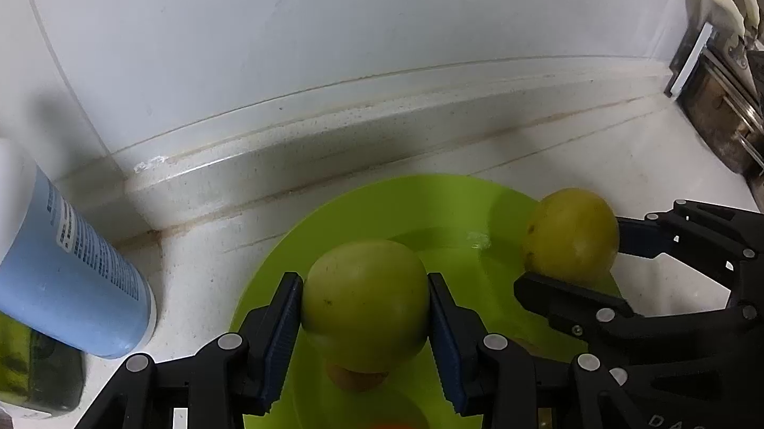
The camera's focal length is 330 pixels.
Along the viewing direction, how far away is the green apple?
94 millimeters
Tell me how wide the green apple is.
42 millimeters
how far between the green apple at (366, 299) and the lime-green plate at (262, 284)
75 millimeters
